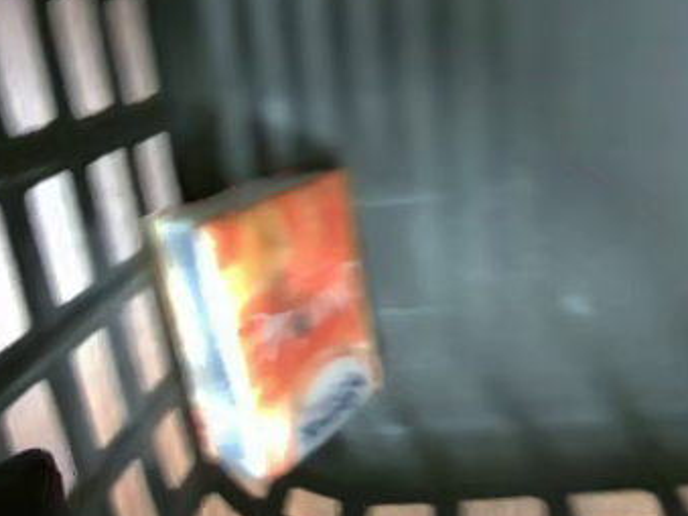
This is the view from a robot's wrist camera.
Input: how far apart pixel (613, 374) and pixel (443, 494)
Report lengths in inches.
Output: approximately 2.7 in
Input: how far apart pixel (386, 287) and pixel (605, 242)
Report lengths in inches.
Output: approximately 2.8 in
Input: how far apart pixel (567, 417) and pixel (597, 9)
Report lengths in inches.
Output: approximately 5.1 in
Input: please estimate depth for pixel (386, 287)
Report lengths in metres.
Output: approximately 0.211 m
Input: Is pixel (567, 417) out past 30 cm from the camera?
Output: nope
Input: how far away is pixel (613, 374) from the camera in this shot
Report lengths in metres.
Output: approximately 0.212 m
